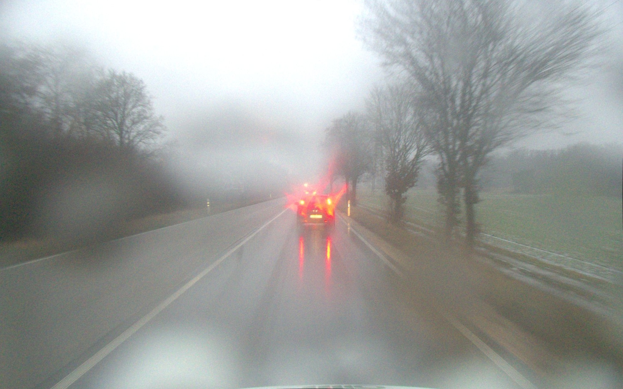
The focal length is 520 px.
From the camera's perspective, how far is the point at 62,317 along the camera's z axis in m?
6.41

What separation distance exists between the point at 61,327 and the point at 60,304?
3.83 feet

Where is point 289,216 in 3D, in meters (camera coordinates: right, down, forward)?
(-1.09, 0.98, 21.37)

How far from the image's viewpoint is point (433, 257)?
12.7 meters

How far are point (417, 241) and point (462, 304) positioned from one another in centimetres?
962

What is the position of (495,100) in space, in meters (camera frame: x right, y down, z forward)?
(5.93, -2.87, 17.33)

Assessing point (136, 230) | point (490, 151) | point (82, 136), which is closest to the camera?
point (136, 230)

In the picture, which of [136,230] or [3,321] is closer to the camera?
[3,321]

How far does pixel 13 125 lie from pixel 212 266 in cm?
1316

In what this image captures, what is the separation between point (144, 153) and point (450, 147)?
55.9m

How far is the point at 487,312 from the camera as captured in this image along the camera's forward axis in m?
7.03

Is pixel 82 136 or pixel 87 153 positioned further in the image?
pixel 82 136

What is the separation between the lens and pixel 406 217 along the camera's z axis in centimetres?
3526

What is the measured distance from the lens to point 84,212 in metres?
23.1

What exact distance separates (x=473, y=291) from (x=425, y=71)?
39.4ft

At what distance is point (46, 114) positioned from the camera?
21.4 meters

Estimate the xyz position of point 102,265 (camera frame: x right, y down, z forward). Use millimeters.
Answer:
(-4366, 1447, 10683)

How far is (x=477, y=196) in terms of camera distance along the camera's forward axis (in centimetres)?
2012

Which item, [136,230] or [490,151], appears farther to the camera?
[490,151]

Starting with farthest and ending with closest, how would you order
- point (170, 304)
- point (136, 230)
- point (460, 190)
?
point (460, 190) > point (136, 230) > point (170, 304)

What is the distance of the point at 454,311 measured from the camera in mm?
7141

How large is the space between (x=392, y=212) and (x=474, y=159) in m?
15.9

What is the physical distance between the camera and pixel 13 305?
267 inches
